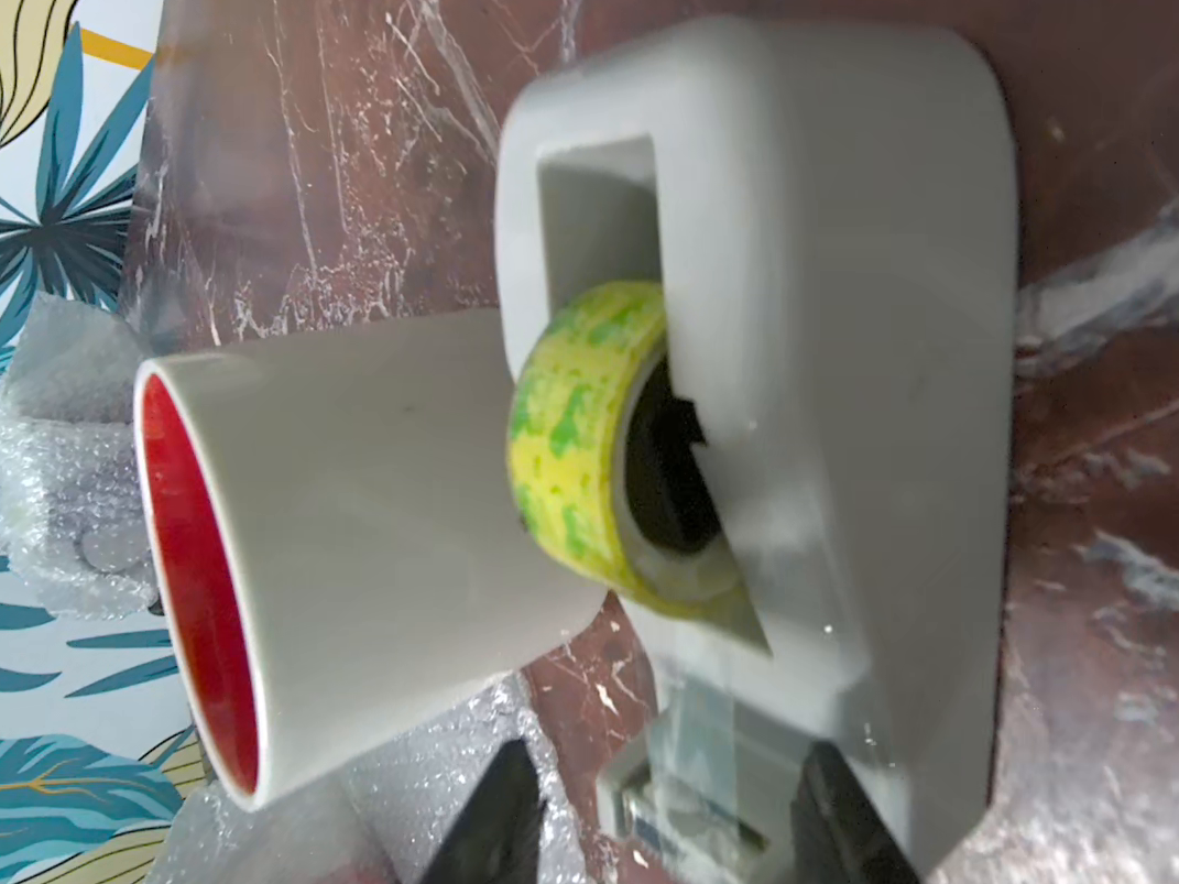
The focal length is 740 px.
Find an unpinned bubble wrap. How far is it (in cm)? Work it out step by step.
Position in the image: (58, 437)
Edges: (59, 299), (72, 614)
Span in pixels = √((72 − 59)² + (614 − 299)²) = 315 px
Actual span ≈ 20.1 cm
Depth = focal length × actual span / span in pixels = 740 × 20.1 / 315 = 47.2 cm
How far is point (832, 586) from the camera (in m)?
0.086
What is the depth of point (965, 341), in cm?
9.4
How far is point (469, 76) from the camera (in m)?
0.196
